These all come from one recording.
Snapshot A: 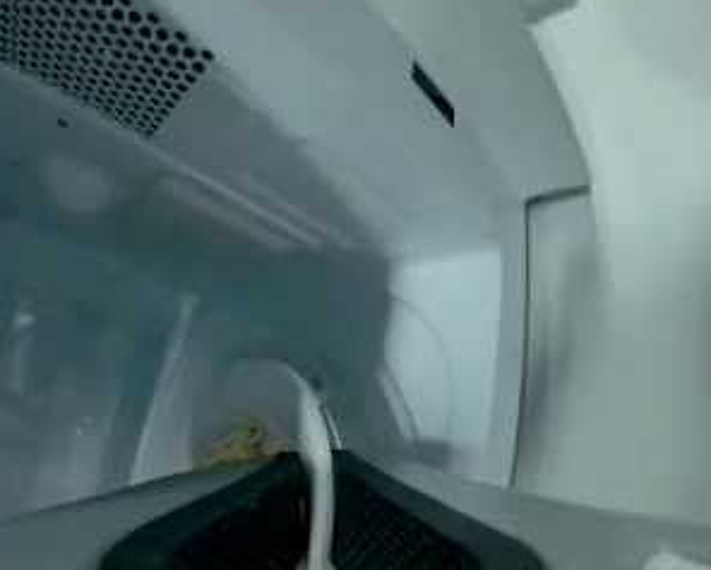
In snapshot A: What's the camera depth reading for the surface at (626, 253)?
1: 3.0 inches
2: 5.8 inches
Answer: 2
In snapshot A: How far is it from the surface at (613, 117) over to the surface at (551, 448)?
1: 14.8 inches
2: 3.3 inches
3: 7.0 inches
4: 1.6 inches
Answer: 3
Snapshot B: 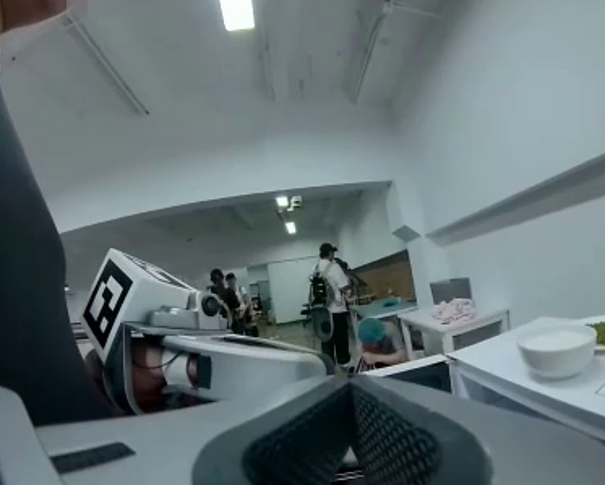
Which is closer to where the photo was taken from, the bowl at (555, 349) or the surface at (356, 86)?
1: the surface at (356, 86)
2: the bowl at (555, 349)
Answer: 2
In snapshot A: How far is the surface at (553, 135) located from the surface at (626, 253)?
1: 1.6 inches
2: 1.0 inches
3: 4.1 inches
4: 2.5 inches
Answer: 4
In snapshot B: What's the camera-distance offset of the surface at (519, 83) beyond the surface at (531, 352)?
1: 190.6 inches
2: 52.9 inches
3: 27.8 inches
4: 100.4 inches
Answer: 3
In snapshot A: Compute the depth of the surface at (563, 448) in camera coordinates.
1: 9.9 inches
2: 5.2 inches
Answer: 2
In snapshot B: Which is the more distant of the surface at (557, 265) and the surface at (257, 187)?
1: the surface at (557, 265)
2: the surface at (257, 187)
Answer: 2
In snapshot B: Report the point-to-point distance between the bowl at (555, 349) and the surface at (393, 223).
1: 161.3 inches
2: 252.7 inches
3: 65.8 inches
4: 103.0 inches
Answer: 4
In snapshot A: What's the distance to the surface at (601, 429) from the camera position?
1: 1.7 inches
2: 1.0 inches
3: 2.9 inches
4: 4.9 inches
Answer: 4
